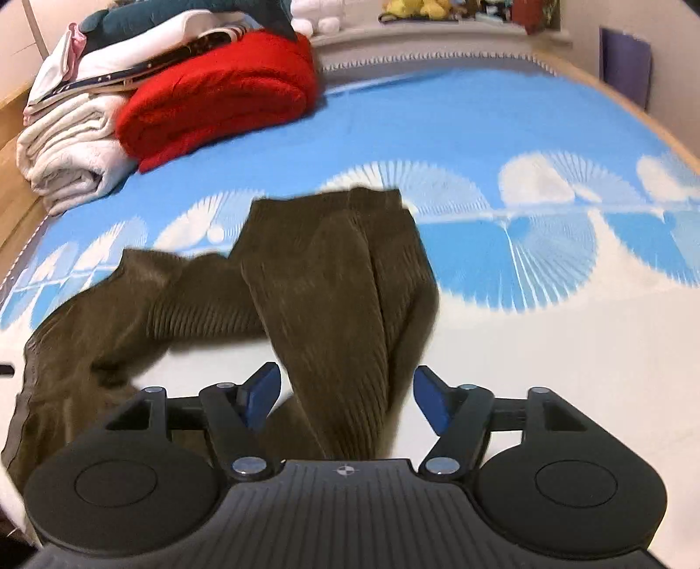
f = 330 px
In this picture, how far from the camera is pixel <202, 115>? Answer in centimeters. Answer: 68.9 centimeters.
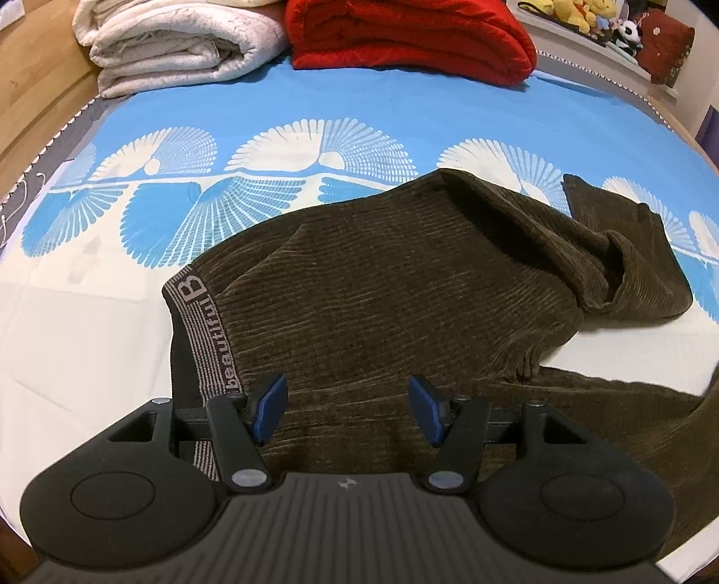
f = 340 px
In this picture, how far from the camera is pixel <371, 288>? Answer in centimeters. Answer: 31.3 centimeters.
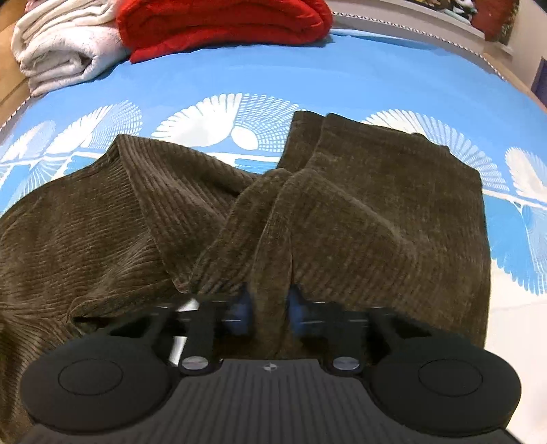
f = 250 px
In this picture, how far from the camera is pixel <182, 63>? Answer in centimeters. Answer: 50.0 centimeters.
